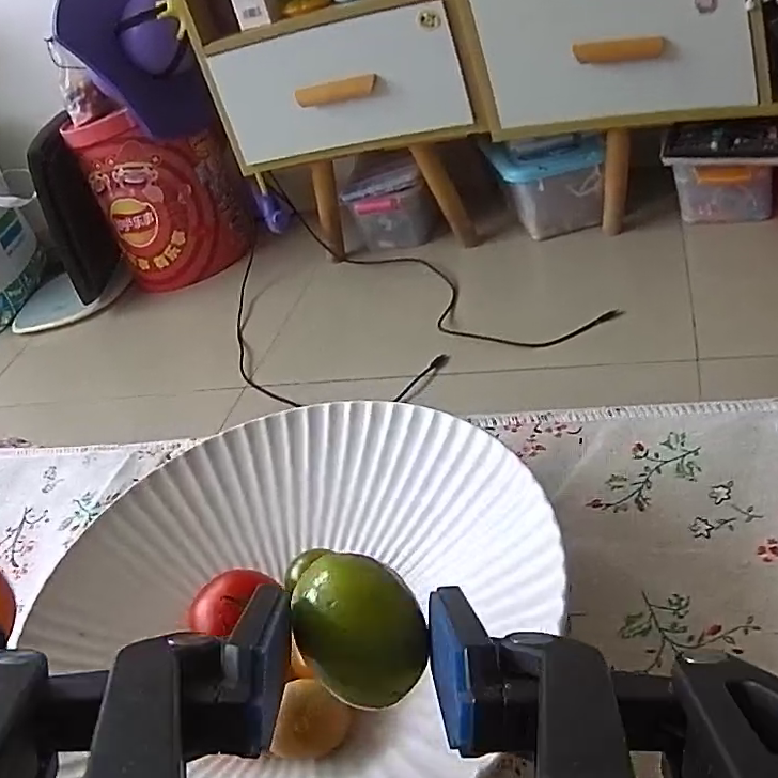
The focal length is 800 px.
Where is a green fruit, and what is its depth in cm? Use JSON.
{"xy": [361, 632], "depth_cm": 12.8}
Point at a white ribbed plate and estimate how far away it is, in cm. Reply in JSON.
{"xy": [408, 487], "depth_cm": 30.2}
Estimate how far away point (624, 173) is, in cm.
102.6
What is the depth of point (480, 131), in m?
1.029
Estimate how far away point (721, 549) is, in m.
0.269
